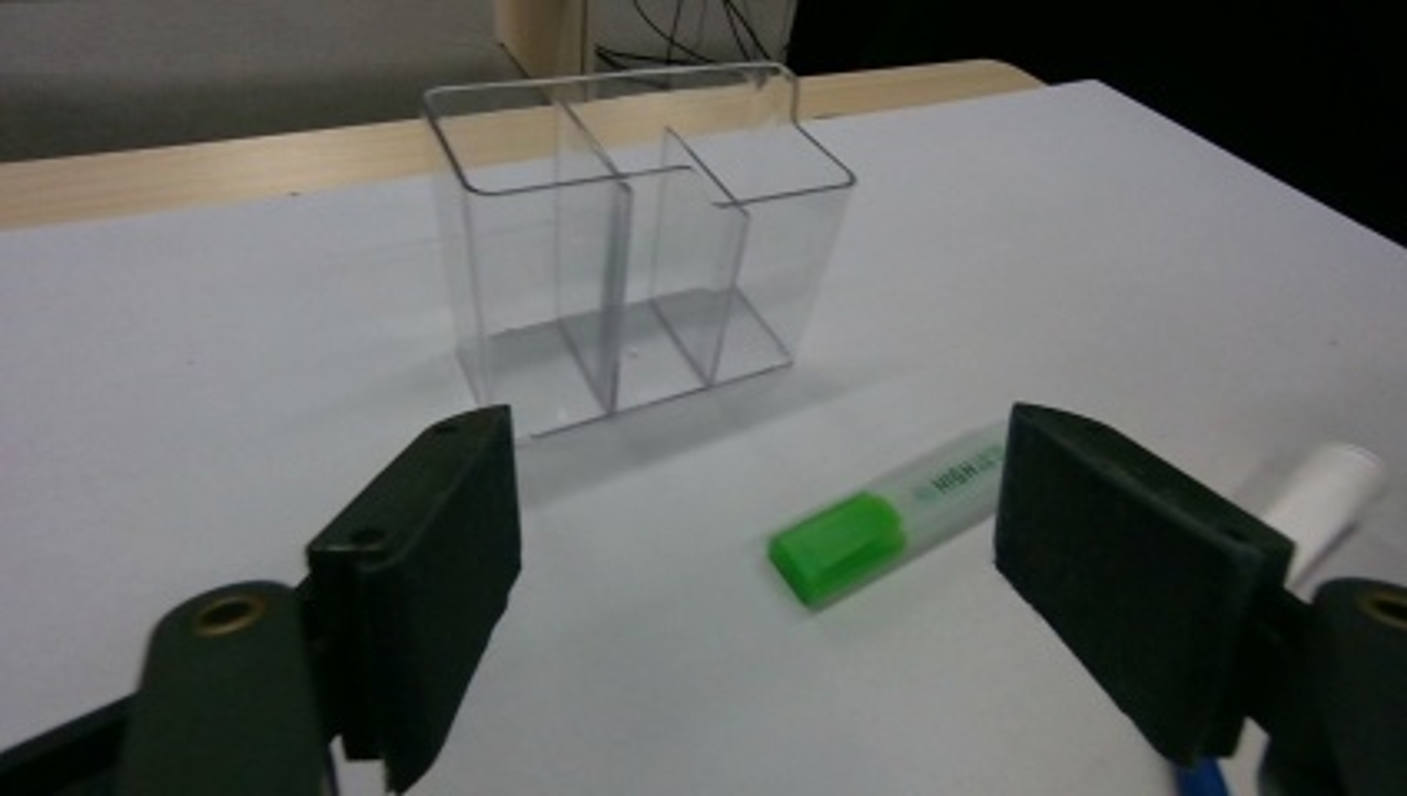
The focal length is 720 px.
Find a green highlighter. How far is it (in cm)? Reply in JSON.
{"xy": [924, 502], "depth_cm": 24.3}
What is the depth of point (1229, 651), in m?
0.067
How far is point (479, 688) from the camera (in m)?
0.194
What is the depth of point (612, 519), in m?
0.237
